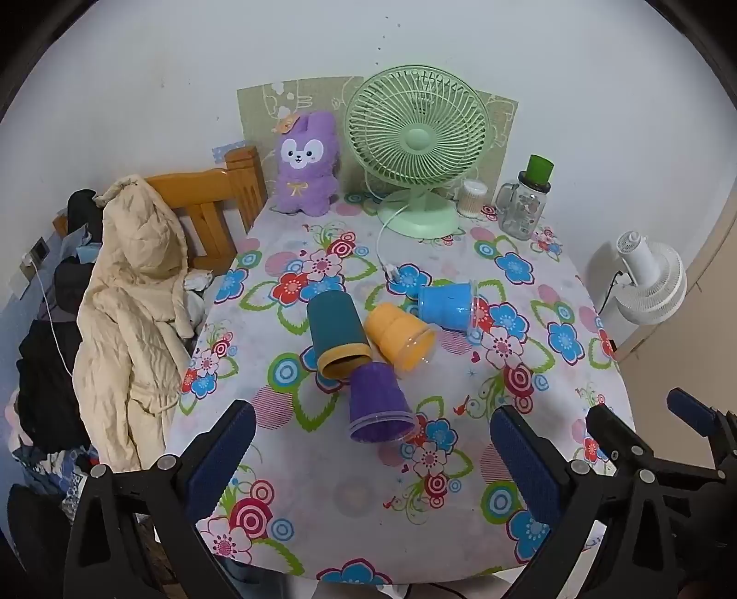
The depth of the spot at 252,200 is 59 centimetres.
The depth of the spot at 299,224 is 55 centimetres.
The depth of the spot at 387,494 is 27 centimetres.
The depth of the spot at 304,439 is 31 centimetres.
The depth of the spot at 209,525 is 23 centimetres.
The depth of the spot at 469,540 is 23 centimetres.
